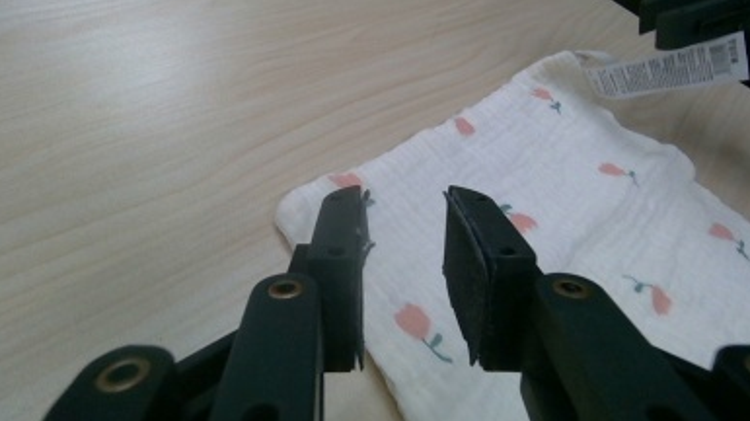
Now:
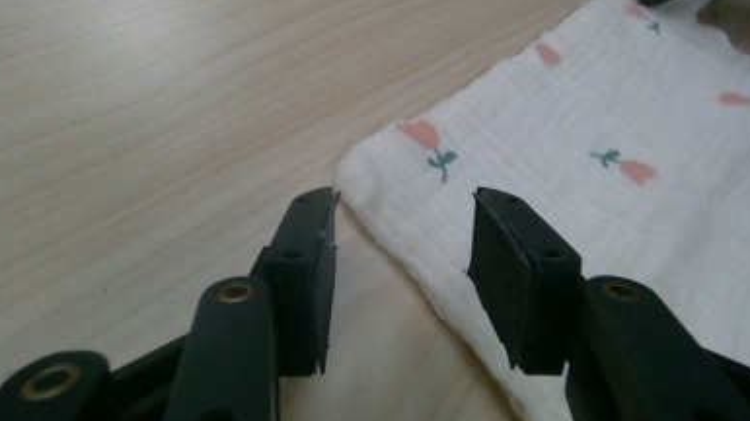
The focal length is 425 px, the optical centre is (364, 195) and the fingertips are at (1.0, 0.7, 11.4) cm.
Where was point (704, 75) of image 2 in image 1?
[591, 147]
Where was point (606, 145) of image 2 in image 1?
[501, 200]
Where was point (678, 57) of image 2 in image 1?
[573, 132]
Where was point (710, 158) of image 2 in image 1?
[580, 216]
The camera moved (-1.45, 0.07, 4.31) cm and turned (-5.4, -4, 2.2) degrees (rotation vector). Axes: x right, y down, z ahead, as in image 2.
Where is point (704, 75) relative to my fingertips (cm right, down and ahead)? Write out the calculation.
Match in image 1: (591, 147)
Lens distortion: small
Without the rotation = (591, 147) rotated by (5.4, 4, -2.2) degrees = (632, 93)
Parallax in x = 632 - 704 = -72 px
Pixels from centre = 632 - 364 = 268 px
Depth = (focal length * move right - pixels from centre * move ahead) / parallax = (425 * (-1.45) - 268 * 4.31) / (-72) = (-616.25 - 1155.08) / (-72) = -1771.33 / (-72) = 24.6 cm
Right of the camera: about 19.9 cm
Down from the camera: about -7.1 cm
From the fingertips = (right, down, depth) - fingertips = (19.9, -7.1, 24.6) - (1.0, 0.7, 11.4) = (18.9, -7.8, 13.2) cm
Between the fingers? no
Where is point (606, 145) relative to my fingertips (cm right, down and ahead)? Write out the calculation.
Match in image 1: (501, 200)
Lens distortion: small
Without the rotation = (501, 200) rotated by (5.4, 4, -2.2) degrees = (535, 153)
Parallax in x = 535 - 606 = -71 px
Pixels from centre = 535 - 364 = 171 px
Depth = (focal length * move right - pixels from centre * move ahead) / parallax = (425 * (-1.45) - 171 * 4.31) / (-71) = (-616.25 - 737.01) / (-71) = -1353.26 / (-71) = 19.1 cm
Right of the camera = (x - centre x) * depth / focal length = (606 - 364) * 19.1 / 425 = 10.9 cm
Down from the camera = (y - centre y) * depth / focal length = (145 - 195) * 19.1 / 425 = -2.2 cm
From the fingertips = (right, down, depth) - fingertips = (10.9, -2.2, 19.1) - (1.0, 0.7, 11.4) = (9.9, -2.9, 7.7) cm
Between the fingers? no
